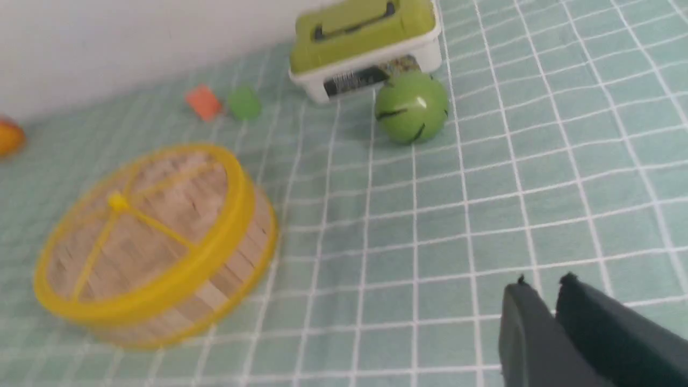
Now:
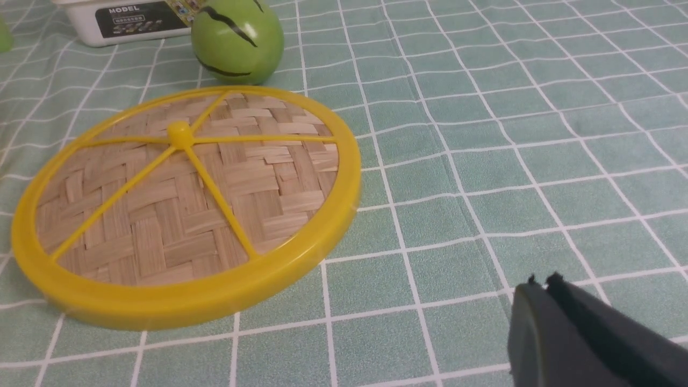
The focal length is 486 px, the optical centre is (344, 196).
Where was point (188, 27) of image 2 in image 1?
[393, 77]
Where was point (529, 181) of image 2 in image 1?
out of view
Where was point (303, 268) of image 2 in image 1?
hidden
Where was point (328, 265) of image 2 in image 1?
hidden
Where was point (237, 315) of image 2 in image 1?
hidden
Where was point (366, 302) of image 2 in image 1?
hidden
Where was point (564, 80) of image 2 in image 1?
out of view
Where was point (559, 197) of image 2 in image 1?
out of view
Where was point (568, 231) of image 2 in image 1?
out of view
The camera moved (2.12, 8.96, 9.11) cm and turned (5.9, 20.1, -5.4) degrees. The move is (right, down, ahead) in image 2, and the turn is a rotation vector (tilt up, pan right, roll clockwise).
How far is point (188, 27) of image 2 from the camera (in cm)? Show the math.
Match in image 1: (393, 77)
Lens distortion: small
With the camera's turn undone = (393, 77) rotated by (-5.9, -20.1, 5.4) degrees = (229, 124)
Parallax in y = 124 - 27 = 97 px
Pixels from centre = 124 - 196 = -72 px
Depth = (focal length * move down - pixels from centre * move ahead) / parallax = (486 * 8.96 - (-72) * 9.11) / 97 = (4354.56 - (-655.92)) / 97 = 5010.48 / 97 = 51.7 cm
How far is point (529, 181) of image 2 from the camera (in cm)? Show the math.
Match in image 1: out of view, so can't triangulate
Depth by eye ~ 31.8 cm
